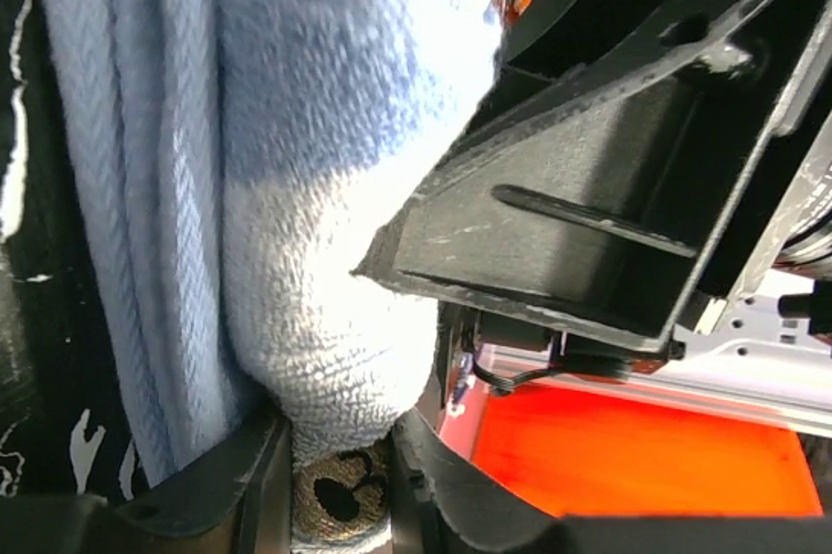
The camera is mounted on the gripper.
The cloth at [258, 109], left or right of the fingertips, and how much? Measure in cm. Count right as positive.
-1.1
